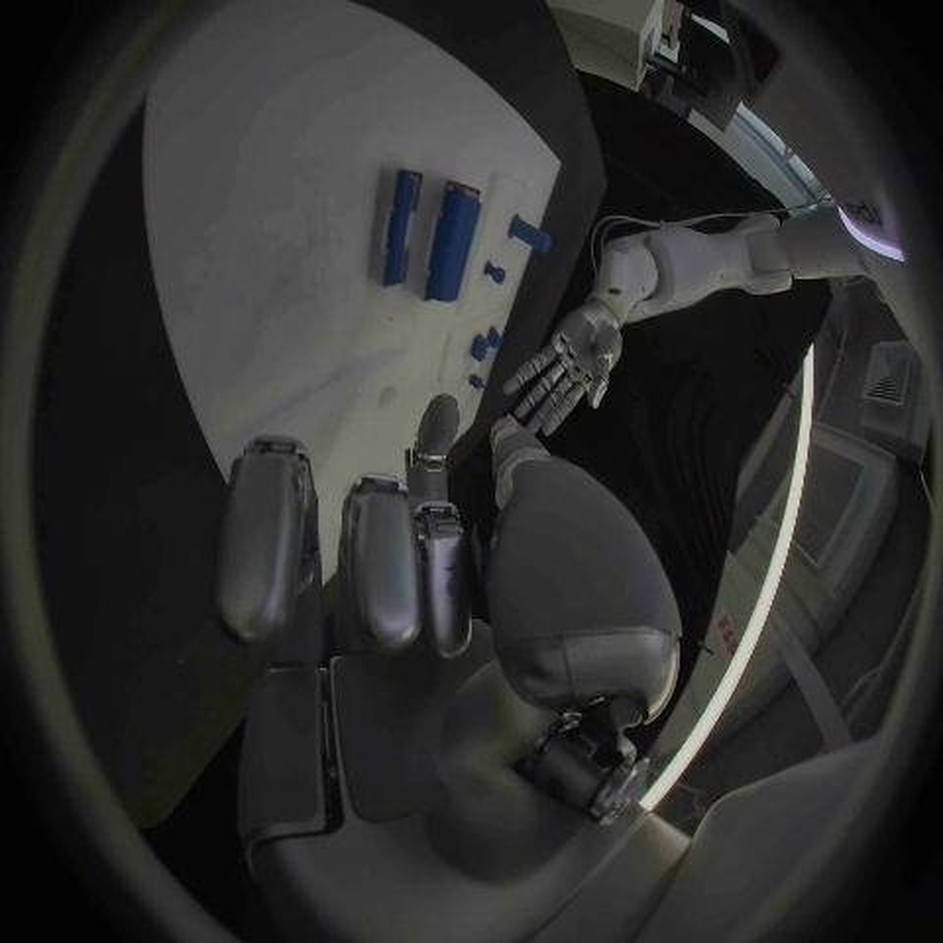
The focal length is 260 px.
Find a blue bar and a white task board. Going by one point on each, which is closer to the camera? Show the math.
Blue bar: pixel (460, 215), depth ≈ 14.0 cm
White task board: pixel (358, 362), depth ≈ 17.5 cm
Compare the depths: 14.0 < 17.5
Closer to the camera: blue bar
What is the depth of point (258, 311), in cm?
9.5
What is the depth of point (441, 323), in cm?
24.0
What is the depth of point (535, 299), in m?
0.461
